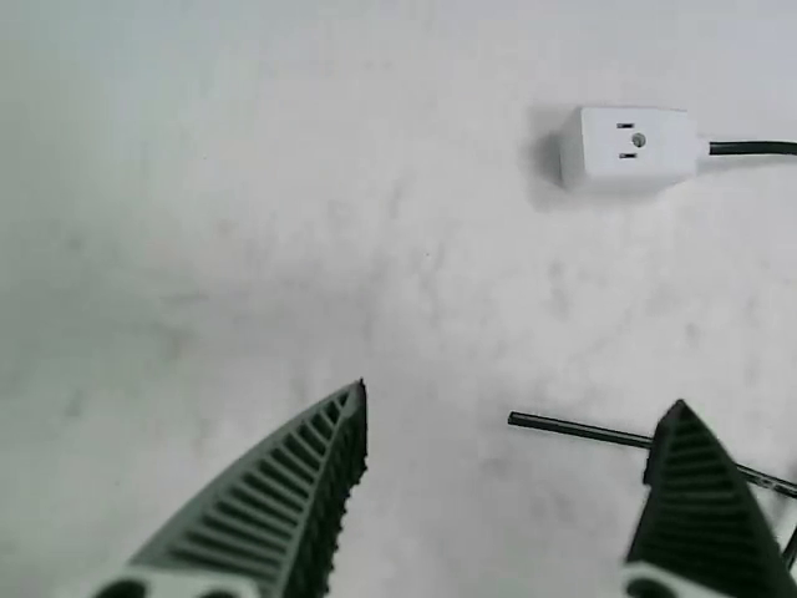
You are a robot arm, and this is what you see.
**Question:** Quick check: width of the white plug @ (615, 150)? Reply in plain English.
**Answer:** The estimated width of the white plug @ (615, 150) is 3.3 centimeters.

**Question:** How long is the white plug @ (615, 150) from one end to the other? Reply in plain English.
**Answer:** Based on the photo, the length of the white plug @ (615, 150) is estimated at 5.8 centimeters.

